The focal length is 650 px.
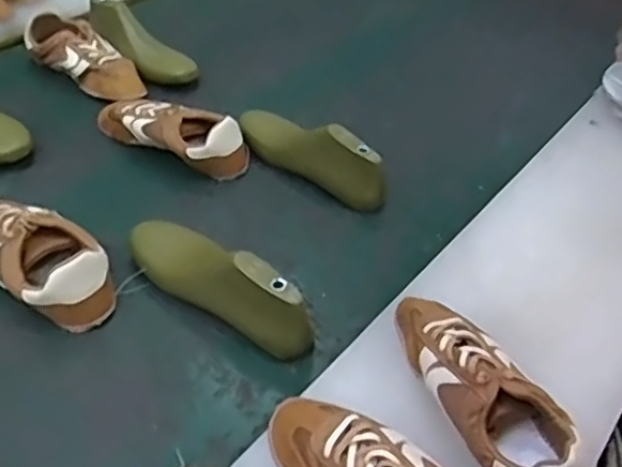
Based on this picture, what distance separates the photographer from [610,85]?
0.985 m

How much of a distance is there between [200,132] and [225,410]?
0.421 m

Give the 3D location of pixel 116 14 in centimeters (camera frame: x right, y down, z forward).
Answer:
(-32.5, -36.8, 109.4)

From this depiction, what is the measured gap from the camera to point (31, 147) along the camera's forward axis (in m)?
0.927

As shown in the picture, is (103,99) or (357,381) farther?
(103,99)

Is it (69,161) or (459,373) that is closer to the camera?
(459,373)

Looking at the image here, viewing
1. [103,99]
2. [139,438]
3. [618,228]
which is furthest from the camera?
[103,99]

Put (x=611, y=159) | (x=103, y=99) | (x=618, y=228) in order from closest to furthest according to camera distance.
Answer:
(x=618, y=228)
(x=611, y=159)
(x=103, y=99)

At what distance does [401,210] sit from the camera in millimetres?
899

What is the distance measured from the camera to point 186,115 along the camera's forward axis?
3.015ft

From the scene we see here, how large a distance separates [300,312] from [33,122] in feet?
1.931

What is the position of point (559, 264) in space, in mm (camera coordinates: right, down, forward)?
(306, 37, 792)

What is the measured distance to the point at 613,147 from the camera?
3.108 feet

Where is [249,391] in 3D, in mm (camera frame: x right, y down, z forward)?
(-60, 157, 678)

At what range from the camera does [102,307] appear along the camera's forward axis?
727 millimetres

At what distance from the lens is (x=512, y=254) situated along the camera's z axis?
79.1cm

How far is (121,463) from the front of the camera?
629 millimetres

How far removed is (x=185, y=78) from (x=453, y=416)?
0.725 metres

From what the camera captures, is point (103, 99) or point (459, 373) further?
point (103, 99)

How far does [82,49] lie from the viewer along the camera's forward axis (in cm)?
104.3

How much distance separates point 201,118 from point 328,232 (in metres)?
0.252

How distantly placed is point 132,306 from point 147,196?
18.1 cm

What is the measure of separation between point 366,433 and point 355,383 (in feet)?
0.416
